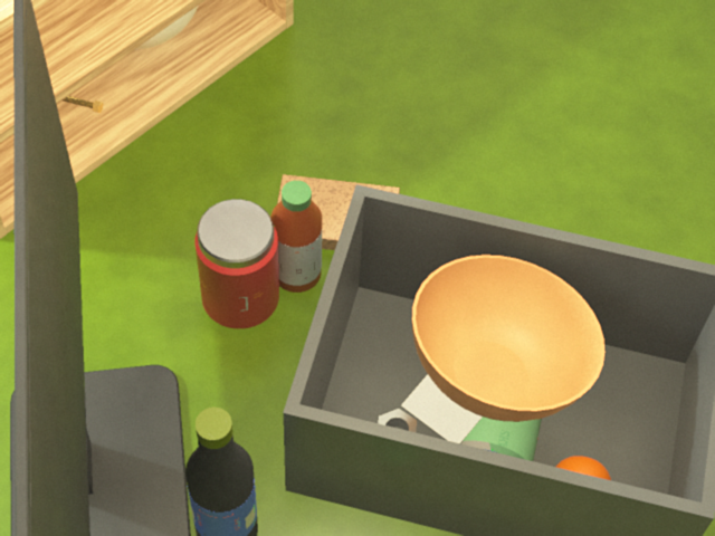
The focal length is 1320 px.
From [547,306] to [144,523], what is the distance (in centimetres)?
44.3

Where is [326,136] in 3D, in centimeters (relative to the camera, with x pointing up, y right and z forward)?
(15.4, -3.6, 154.5)

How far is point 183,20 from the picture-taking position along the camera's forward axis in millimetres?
1541

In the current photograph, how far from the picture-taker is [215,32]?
1.612 m

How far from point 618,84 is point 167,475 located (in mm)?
732

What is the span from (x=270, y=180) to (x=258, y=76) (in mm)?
158

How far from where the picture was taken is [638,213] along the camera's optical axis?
1500 mm

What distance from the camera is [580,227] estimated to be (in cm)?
148.7

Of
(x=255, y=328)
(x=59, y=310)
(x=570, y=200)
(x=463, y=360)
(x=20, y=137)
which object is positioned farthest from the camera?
(x=570, y=200)

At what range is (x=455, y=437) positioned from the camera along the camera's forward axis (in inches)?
49.22

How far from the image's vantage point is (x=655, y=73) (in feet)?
5.308

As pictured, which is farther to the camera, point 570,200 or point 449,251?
point 570,200

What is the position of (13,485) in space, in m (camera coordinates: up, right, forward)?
(-0.212, -0.335, 1.283)

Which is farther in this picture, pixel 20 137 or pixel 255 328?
pixel 255 328

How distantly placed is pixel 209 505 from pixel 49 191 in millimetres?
305

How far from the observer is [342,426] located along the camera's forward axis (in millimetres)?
1153

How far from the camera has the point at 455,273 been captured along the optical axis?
1271mm

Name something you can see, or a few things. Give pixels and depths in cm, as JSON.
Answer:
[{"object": "bowl", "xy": [506, 337], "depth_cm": 129.6}, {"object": "jar", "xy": [238, 264], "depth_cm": 129.4}, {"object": "bottle", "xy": [298, 238], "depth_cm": 134.0}]
